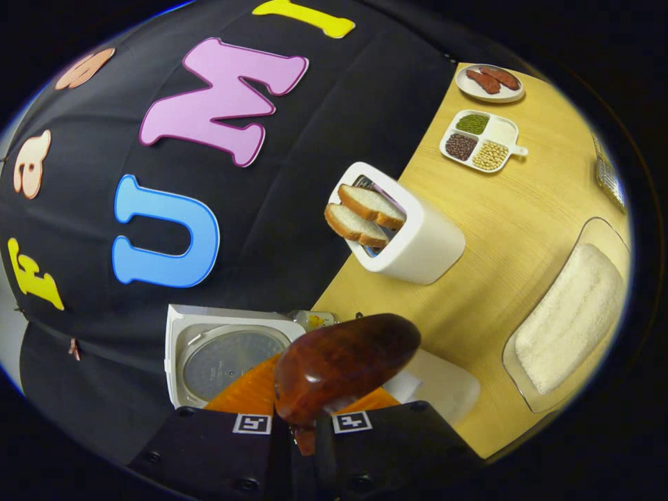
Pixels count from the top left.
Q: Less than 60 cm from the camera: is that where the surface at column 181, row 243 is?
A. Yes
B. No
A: A. Yes
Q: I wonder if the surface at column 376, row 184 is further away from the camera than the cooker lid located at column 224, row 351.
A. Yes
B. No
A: A. Yes
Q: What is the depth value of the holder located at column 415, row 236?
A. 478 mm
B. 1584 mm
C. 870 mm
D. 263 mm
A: D. 263 mm
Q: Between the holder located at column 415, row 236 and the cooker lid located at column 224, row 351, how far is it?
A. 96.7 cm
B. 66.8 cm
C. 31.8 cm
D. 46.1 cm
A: C. 31.8 cm
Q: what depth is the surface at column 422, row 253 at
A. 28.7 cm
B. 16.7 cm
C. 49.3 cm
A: A. 28.7 cm
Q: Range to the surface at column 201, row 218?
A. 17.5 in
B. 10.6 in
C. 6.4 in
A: A. 17.5 in
